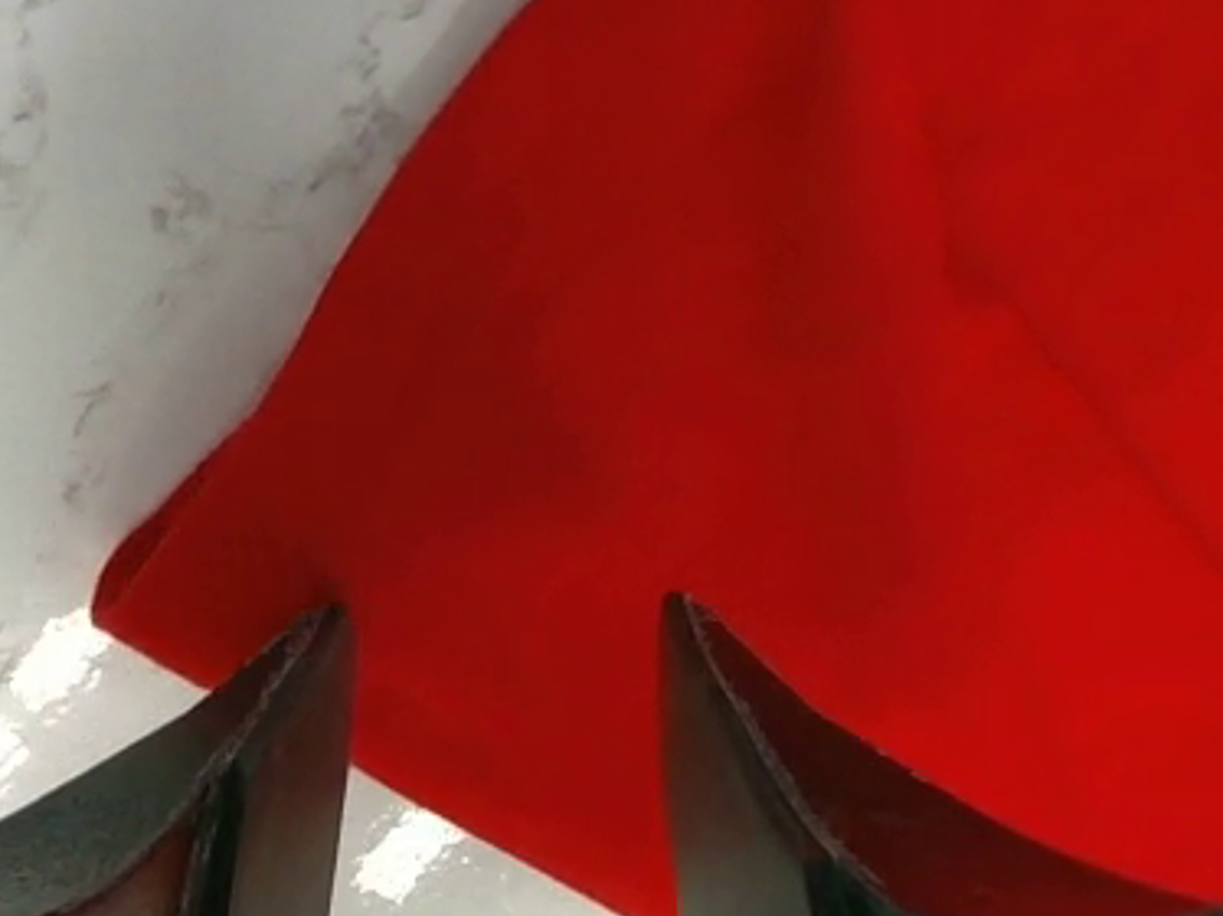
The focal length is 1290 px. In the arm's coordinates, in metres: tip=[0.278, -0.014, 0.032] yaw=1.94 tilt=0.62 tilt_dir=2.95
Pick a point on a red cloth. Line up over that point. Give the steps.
Red cloth: at (969, 253)
Where the gripper would land: (447, 575)
Error right in the picture ≈ 0.074 m
Error up in the picture ≈ 0.037 m
Picture right, in the arm's axes = (cos(yaw), sin(yaw)) = (cos(1.94), sin(1.94)) = (-0.361, 0.933)
Picture up, in the arm's axes = (-sin(yaw), cos(yaw)) = (-0.933, -0.361)
Move = error right · picture right + error up · picture up = 0.074 · (-0.361, 0.933) + 0.037 · (-0.933, -0.361) = (-0.061, 0.056) m
Goal = tip + move = (0.278, -0.014) + (-0.061, 0.056) = (0.217, 0.042) m
Length of the move = √((-0.061)² + 0.056²) = 0.083 m
Already lined up (within 0.02 m)? 0.083 ≥ 0.02, so no
